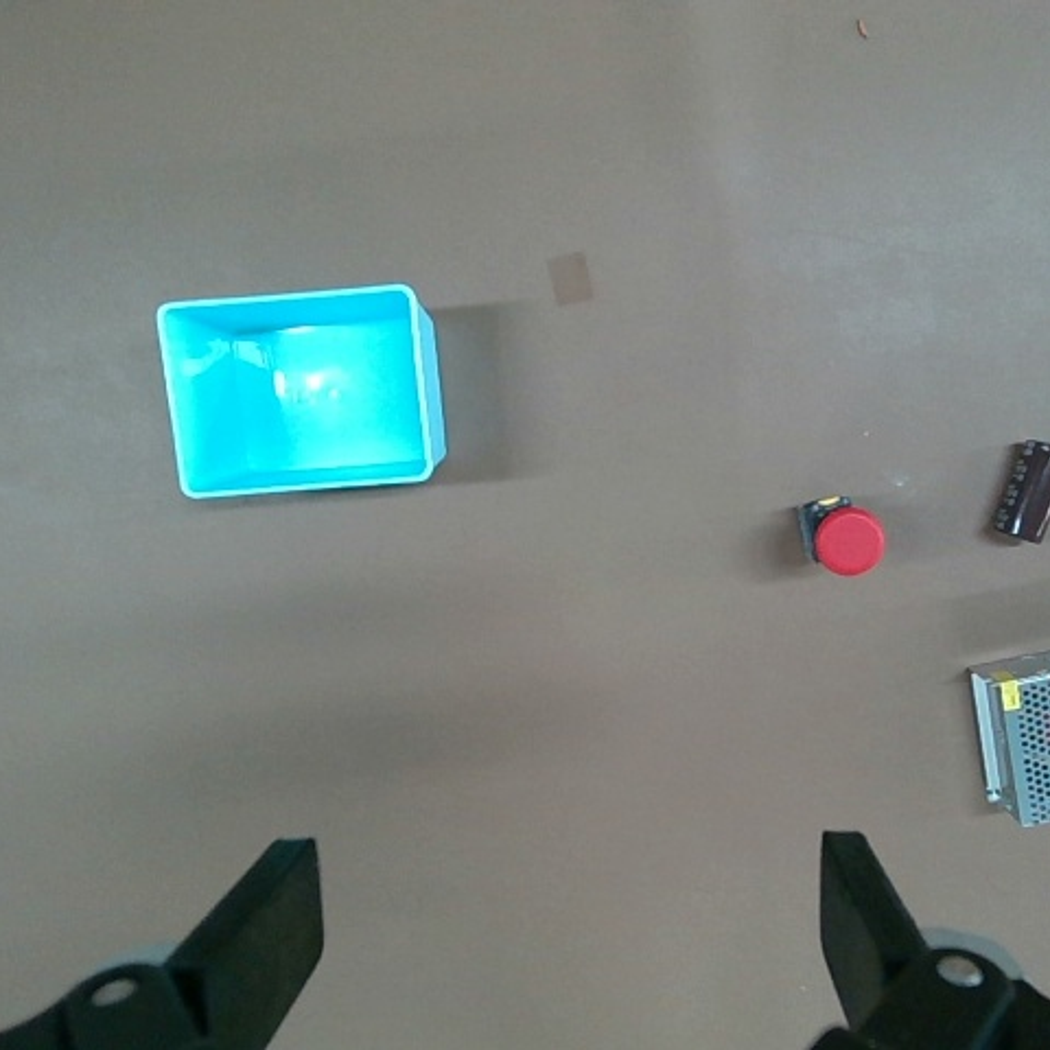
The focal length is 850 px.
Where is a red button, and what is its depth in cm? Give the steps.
Position in the image: (847, 534)
Edges: (814, 541), (884, 541)
Size in pixels = 884 - 814 = 70 px
Actual size ≈ 4.0 cm
Depth = focal length · actual size / size in pixels = 850 · 4.0 / 70 = 48.6 cm
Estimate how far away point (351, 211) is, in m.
0.526
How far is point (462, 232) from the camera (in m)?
0.528
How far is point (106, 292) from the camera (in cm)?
53.3
